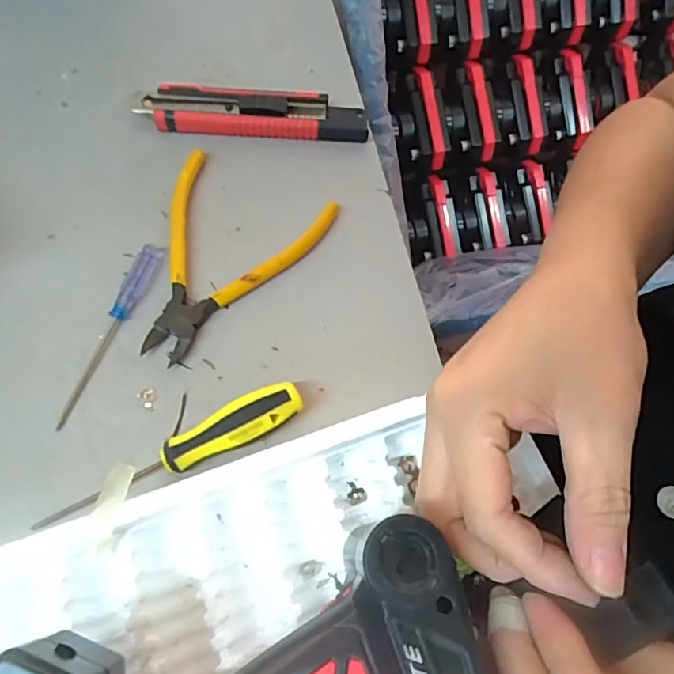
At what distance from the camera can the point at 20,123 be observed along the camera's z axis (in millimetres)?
370

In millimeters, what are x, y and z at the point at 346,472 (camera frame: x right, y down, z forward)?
(5, 75, 281)

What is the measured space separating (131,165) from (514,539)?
0.34 m

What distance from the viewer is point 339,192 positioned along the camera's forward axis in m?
0.36

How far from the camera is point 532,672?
0.17 m

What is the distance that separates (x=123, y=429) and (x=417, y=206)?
0.58m

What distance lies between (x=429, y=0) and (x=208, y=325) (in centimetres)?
62.8

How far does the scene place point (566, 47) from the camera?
0.76 meters

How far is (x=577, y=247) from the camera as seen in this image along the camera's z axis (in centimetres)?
21.7

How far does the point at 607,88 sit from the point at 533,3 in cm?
16.8

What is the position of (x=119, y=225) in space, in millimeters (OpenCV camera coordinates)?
(-146, -75, 342)

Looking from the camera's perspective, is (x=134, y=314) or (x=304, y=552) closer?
(x=304, y=552)

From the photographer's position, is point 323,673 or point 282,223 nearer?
point 323,673

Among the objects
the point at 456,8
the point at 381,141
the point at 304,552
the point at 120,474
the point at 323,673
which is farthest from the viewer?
the point at 456,8

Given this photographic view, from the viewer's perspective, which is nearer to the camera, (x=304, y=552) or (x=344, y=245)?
(x=304, y=552)

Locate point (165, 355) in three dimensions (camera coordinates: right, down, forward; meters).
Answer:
(-0.104, 0.011, 0.309)

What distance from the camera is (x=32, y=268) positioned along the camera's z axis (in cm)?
32.7

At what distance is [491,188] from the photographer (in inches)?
29.95

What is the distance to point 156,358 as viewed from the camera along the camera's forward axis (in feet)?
1.01

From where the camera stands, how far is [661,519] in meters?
0.28

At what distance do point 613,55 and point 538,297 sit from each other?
76.4 centimetres

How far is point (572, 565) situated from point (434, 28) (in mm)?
749

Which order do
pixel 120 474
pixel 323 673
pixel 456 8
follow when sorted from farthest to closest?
pixel 456 8, pixel 120 474, pixel 323 673
